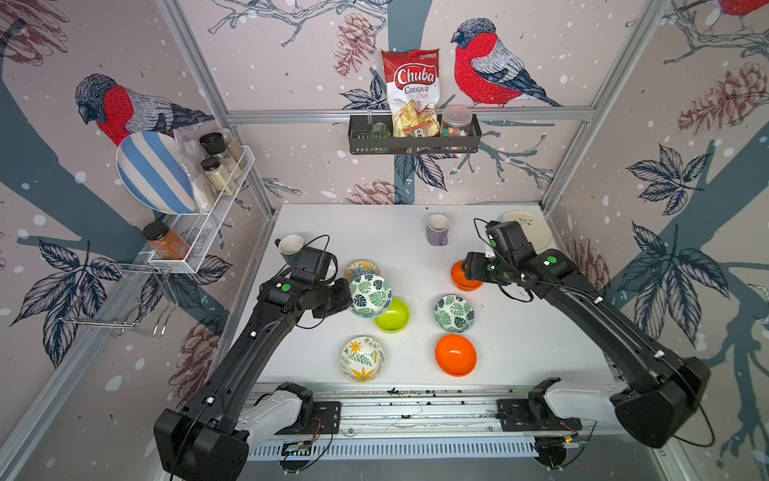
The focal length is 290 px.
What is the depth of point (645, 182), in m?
0.782
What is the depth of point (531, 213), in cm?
120.0
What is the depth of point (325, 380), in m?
0.813
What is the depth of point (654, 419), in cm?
39.6
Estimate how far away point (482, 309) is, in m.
0.945
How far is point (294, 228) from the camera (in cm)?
119.3
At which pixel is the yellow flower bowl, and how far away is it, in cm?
(362, 359), 82.9 cm
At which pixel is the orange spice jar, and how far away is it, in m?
(166, 243), 0.623 m
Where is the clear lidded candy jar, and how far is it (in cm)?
(457, 119), 83.0 cm
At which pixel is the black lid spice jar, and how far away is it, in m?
(229, 150), 0.847 m
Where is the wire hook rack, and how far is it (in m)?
(83, 321), 0.530 m
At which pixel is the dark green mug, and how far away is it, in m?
(291, 247), 1.016 m
